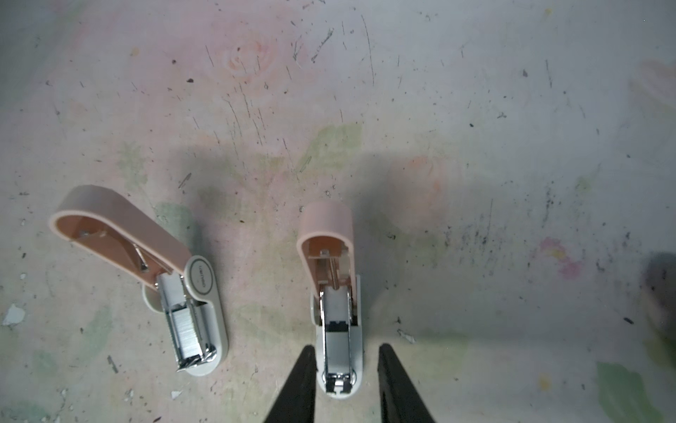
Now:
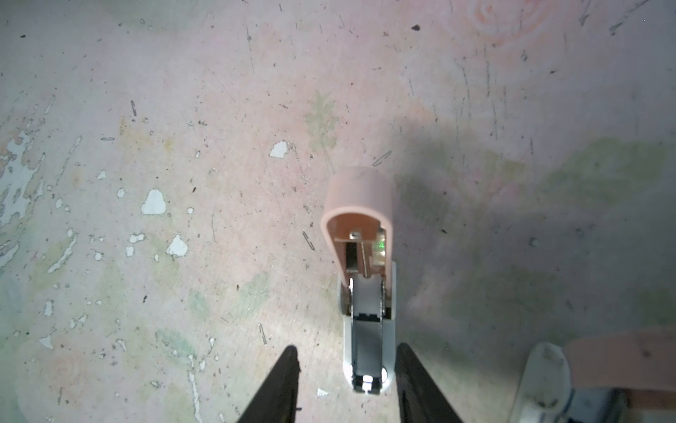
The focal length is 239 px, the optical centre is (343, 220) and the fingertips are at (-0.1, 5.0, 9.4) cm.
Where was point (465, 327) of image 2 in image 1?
[273, 288]
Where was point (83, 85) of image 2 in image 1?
out of view
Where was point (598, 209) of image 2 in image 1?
[334, 174]
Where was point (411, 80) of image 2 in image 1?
[194, 117]
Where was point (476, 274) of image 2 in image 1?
[271, 245]
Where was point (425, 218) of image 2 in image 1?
[226, 216]
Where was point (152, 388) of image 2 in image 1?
out of view
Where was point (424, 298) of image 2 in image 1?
[239, 277]
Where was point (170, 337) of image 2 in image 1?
[18, 409]
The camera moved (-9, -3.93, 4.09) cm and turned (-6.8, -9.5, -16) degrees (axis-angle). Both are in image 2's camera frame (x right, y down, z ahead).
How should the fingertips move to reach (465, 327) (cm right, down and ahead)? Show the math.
In image 1: (273, 288)
Lens distortion: small
Without the rotation = (273, 288) rotated by (6.8, 9.5, 16) degrees = (304, 241)
Shift in x = 304 - 465 = -161 px
Pixels from centre = 304 - 343 = -39 px
Depth = (focal length * move right - pixels from centre * move ahead) / shift = (239 * (-9) - (-39) * 4.09) / (-161) = (-2151 - (-159.51)) / (-161) = -1991.49 / (-161) = 12.4 cm
Right of the camera: about 6.3 cm
Down from the camera: about 5.1 cm
Offset = (right, down, depth) - fingertips = (6.3, 5.1, 12.4) - (-0.1, 5.0, 9.4) = (6.4, 0.1, 3.0) cm
Between the fingers? no
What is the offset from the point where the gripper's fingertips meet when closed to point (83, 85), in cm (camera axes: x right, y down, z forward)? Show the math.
In image 1: out of view, so can't triangulate
Depth: about 18.6 cm
Right of the camera: about -20.3 cm
Down from the camera: about -9.9 cm
Offset = (right, down, depth) - fingertips = (-20.3, -9.9, 18.6) - (-0.1, 5.0, 9.4) = (-20.2, -14.9, 9.2) cm
Between the fingers? no
